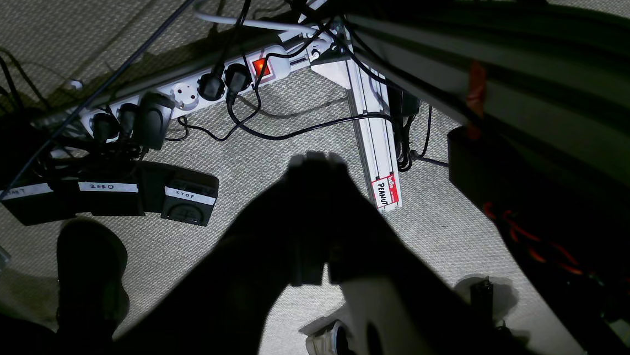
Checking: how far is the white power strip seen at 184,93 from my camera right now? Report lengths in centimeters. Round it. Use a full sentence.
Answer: By my estimate, the white power strip seen at 184,93 is 48 centimeters from the camera.
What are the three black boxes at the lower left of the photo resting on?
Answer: The grey carpet
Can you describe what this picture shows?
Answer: A dark gripper hangs over a grey carpeted floor, with plugged-in power strips, tangled black cables and labelled black boxes around it.
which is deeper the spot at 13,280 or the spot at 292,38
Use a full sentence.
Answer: In this photo, of the spot at 13,280 and the spot at 292,38, the more distant one is the spot at 13,280.
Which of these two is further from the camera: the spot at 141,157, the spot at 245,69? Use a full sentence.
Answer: Seen from the camera, of the spot at 141,157 and the spot at 245,69 the further one is the spot at 141,157.
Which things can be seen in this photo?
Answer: There are power strips, black plugs and cables, black boxes with white labels, a red and white label, a carpet and a dark gripper.
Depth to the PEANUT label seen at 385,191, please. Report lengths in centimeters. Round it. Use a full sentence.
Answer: The estimated depth of the PEANUT label seen at 385,191 from the camera is 75 centimeters.
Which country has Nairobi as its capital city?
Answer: Nairobi is the capital of Kenya.
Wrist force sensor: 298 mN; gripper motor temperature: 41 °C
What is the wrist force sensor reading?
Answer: 298 mN
